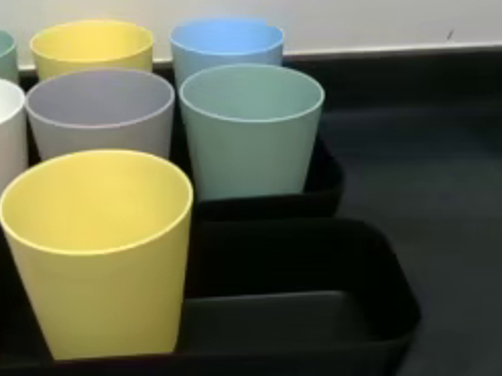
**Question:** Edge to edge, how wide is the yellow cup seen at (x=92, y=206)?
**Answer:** The width of the yellow cup seen at (x=92, y=206) is 6.2 cm.

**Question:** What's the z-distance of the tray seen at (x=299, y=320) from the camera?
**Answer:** Along the camera's viewing axis, the tray seen at (x=299, y=320) is 32.8 cm out.

